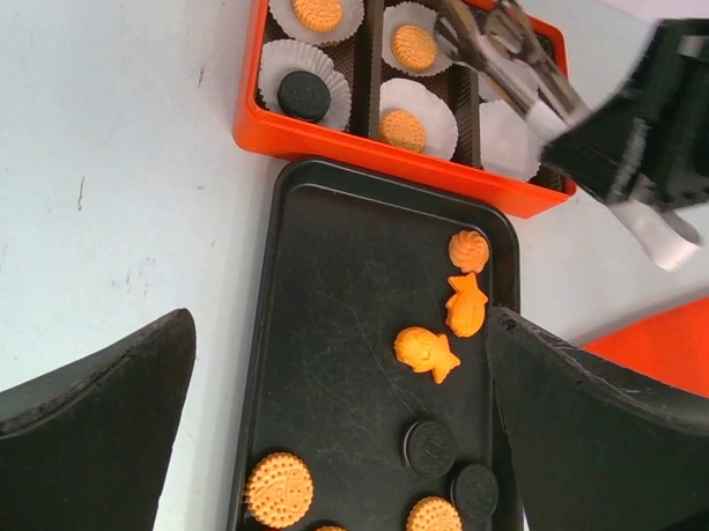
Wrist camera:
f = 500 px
Query: Which of the gripper's sides, left or right, faces the dark cookie near x=429, y=439 from the wrist camera's view?
Result: right
Query: Scanning the image column by column from left to right, which do you reach first, the orange cookie near x=279, y=484 or the dark cookie near x=429, y=439?
Result: the orange cookie
Query: To line up the gripper with the orange cookie near x=279, y=484, which way, left or right, should the orange cookie near x=279, y=484 be moved in the camera's view?
Result: right
